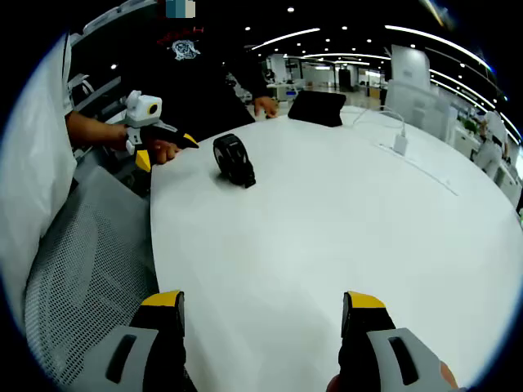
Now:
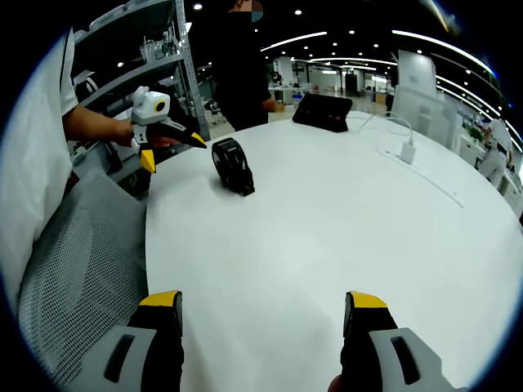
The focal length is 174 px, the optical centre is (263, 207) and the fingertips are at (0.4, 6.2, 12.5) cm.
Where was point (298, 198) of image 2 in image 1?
[297, 189]
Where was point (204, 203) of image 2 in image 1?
[206, 198]
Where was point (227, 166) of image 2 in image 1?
[229, 160]
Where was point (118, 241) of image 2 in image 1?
[122, 237]
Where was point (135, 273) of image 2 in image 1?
[140, 268]
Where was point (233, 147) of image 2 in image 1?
[234, 142]
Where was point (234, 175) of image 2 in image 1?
[236, 169]
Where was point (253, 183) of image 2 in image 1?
[254, 176]
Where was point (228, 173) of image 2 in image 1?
[230, 167]
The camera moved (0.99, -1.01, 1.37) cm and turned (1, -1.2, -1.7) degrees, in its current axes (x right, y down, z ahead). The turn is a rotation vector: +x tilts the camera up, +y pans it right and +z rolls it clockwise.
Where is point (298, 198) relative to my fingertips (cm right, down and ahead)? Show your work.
Match in image 1: (297, 189)
Lens distortion: small
Corrected for the turn = (297, 189) rotated by (-1, 1.2, 1.7) degrees = (301, 193)
Parallax in y = 193 - 198 = -5 px, too small to triangulate
Depth by eye ≈ 28.0 cm
Right of the camera ≈ 5.8 cm
Down from the camera ≈ -1.6 cm
Offset = (right, down, depth) - fingertips = (5.8, -1.6, 28.0) - (0.4, 6.2, 12.5) = (5.4, -7.8, 15.5) cm
Is that point where the fingertips would close? no
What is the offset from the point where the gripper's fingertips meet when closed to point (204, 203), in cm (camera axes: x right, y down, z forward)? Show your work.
Match in image 1: (206, 198)
Lens distortion: small
Corrected for the turn = (206, 198) rotated by (-1, 1.2, 1.7) degrees = (210, 199)
Parallax in x = 210 - 204 = 6 px, too small to triangulate
Depth by eye ≈ 30.7 cm
Right of the camera ≈ -10.8 cm
Down from the camera ≈ -0.7 cm
Offset = (right, down, depth) - fingertips = (-10.8, -0.7, 30.7) - (0.4, 6.2, 12.5) = (-11.2, -6.9, 18.2) cm
Is that point where the fingertips would close? no
